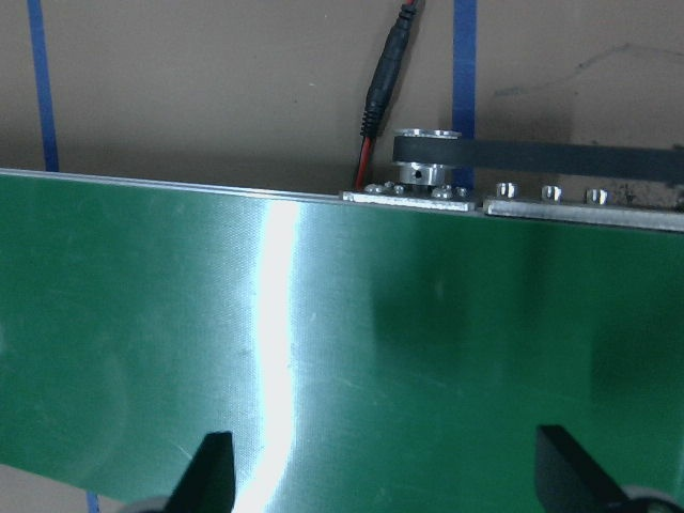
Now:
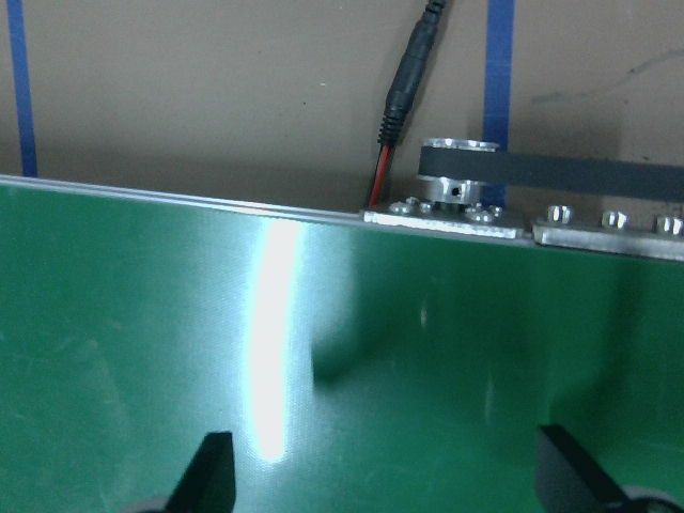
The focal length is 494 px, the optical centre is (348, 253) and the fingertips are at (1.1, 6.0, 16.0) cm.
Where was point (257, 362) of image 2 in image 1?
[263, 341]
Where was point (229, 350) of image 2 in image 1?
[237, 330]
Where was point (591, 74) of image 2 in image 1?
[545, 69]
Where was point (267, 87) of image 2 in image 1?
[262, 87]
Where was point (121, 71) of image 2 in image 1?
[131, 75]
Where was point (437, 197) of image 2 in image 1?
[409, 179]
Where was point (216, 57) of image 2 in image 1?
[216, 61]
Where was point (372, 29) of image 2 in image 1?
[353, 34]
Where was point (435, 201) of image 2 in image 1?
[407, 183]
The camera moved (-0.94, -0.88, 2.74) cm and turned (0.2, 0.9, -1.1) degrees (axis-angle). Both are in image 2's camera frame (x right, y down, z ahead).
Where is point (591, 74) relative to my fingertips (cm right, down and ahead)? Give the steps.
Match in image 1: (545, 69)
Lens distortion: small
Corrected for the turn = (545, 69) rotated by (-0.2, -0.9, 1.1) degrees = (539, 76)
Disparity in x = 539 - 591 = -52 px
Pixels from centre = 539 - 348 = 191 px
Depth = (focal length · move right - pixels from centre · move ahead) / disparity = (494 · (-0.94) - 191 · 2.74) / (-52) = (-464.36 - 523.34) / (-52) = -987.7 / (-52) = 19.0 cm
Right of the camera = (x - centre x) · depth / focal length = (591 - 348) · 19.0 / 494 = 9.3 cm
Down from the camera = (y - centre y) · depth / focal length = (74 - 253) · 19.0 / 494 = -6.9 cm
Offset = (right, down, depth) - fingertips = (9.3, -6.9, 19.0) - (1.1, 6.0, 16.0) = (8.2, -12.9, 3.0) cm
Between the fingers? no
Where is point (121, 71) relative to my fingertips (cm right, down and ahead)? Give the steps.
Match in image 1: (131, 75)
Lens distortion: small
Corrected for the turn = (131, 75) rotated by (-0.2, -0.9, 1.1) degrees = (125, 71)
Disparity in x = 125 - 121 = 4 px, too small to triangulate
Estimated depth ≈ 24.5 cm
Right of the camera = (x - centre x) · depth / focal length = (121 - 348) · 24.5 / 494 = -11.3 cm
Down from the camera = (y - centre y) · depth / focal length = (71 - 253) · 24.5 / 494 = -9.0 cm
Offset = (right, down, depth) - fingertips = (-11.3, -9.0, 24.5) - (1.1, 6.0, 16.0) = (-12.4, -15.0, 8.5) cm
Between the fingers? no
